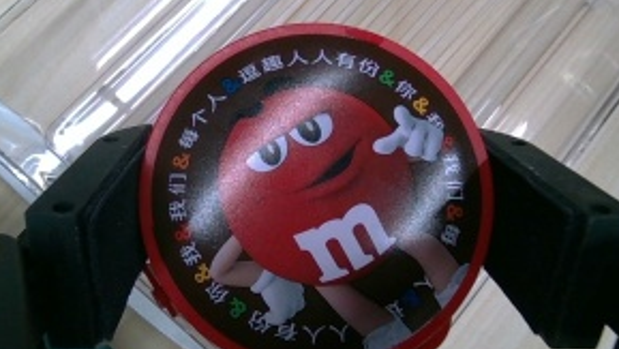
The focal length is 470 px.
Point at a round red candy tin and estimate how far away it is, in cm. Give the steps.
Pixel: (318, 185)
Endpoints: (142, 200), (491, 200)
Apparent size = 491 - 142 = 349 px
Real size ≈ 6.3 cm
Depth = focal length · real size / apparent size = 470 · 6.3 / 349 = 8.5 cm
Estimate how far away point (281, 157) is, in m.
0.081
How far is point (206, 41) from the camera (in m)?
0.224
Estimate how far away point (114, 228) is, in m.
0.077
